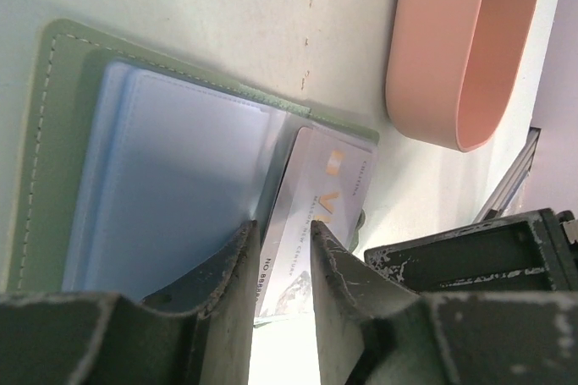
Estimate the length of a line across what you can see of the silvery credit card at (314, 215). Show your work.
Actual size ≈ 9.1 cm
Endpoints: (283, 318), (341, 132)
Size in pixels = √((341 − 283)² + (318 − 132)²) = 195 px
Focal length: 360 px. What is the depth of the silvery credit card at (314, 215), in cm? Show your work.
Distance = focal length × actual size / size in pixels = 360 × 9.1 / 195 = 16.8 cm
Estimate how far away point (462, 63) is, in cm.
16.1
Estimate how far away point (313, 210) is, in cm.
16.0
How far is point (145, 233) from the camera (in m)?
0.106
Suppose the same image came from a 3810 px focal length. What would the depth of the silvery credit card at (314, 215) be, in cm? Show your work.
Distance = focal length × actual size / size in pixels = 3810 × 9.1 / 195 = 177.8 cm
